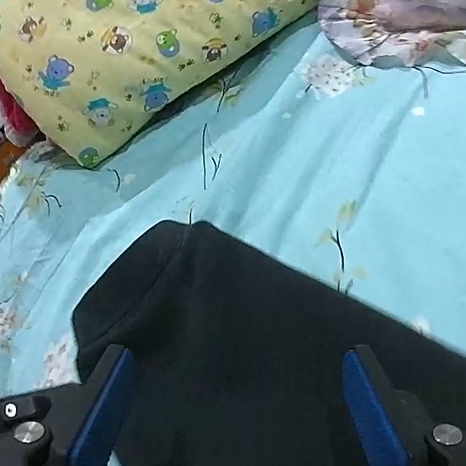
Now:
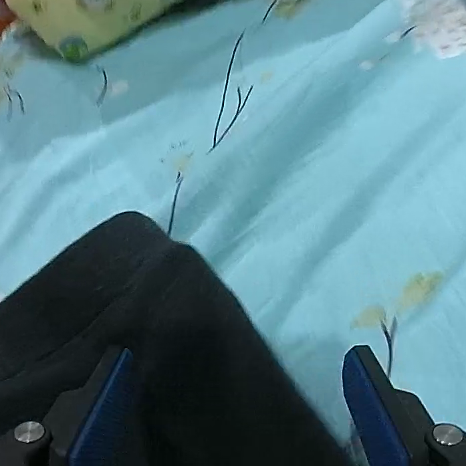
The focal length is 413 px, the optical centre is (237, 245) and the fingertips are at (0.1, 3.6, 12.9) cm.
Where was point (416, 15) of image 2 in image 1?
[312, 75]
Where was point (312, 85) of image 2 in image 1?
[258, 134]
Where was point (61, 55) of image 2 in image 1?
[80, 164]
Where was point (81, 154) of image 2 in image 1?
[115, 222]
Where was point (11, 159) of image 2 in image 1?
[57, 241]
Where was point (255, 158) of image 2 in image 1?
[234, 184]
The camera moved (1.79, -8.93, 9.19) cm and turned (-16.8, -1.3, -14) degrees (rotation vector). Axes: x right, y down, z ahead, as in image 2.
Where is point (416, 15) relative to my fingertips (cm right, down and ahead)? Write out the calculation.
Same point in image 1: (312, 75)
Lens distortion: too large to triangulate
Depth by eye ~ 19.0 cm
Right of the camera ~ 10.1 cm
Down from the camera ~ -13.0 cm
Offset = (right, down, depth) - fingertips = (10.1, -13.0, 19.0) - (0.1, 3.6, 12.9) = (10.0, -16.6, 6.1) cm
Between the fingers? no
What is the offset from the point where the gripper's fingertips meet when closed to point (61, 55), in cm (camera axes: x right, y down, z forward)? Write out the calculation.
Same point in image 1: (80, 164)
Lens distortion: too large to triangulate
Depth by eye ~ 27.1 cm
Right of the camera ~ -13.4 cm
Down from the camera ~ -14.6 cm
Offset = (right, down, depth) - fingertips = (-13.4, -14.6, 27.1) - (0.1, 3.6, 12.9) = (-13.5, -18.2, 14.2) cm
Between the fingers? no
